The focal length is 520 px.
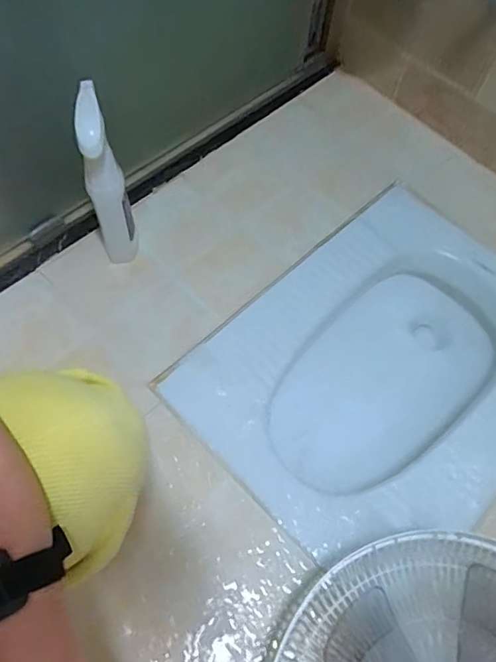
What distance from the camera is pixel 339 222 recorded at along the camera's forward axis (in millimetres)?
917

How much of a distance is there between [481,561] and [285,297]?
1.484 ft

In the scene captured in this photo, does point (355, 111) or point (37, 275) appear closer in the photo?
point (37, 275)

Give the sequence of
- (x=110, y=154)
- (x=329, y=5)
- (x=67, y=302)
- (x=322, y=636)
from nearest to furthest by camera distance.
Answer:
(x=322, y=636), (x=110, y=154), (x=67, y=302), (x=329, y=5)

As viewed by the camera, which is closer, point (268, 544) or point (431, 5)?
point (268, 544)

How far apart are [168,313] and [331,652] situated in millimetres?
498

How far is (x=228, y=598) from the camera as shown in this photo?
2.055ft

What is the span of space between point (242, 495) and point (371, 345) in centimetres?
38.4

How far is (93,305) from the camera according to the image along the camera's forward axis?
0.81 m

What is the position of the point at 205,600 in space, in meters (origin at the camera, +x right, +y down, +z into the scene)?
(-0.050, 0.322, 0.624)

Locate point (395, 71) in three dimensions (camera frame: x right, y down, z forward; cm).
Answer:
(29.5, -51.8, 104.5)

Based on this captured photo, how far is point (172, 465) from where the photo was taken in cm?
69.3

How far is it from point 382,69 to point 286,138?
0.28 metres

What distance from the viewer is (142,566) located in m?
0.64

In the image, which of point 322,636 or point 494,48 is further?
point 494,48

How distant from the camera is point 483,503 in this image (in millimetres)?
705

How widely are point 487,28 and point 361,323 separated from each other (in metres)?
0.52

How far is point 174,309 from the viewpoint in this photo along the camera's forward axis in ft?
2.68

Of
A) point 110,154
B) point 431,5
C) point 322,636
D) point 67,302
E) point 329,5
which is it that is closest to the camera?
point 322,636

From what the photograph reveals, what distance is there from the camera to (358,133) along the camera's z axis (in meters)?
1.01

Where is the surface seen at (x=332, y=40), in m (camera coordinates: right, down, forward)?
(0.178, -0.609, 1.097)

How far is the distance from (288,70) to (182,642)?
1.01 metres

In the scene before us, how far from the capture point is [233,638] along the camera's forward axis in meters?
0.61
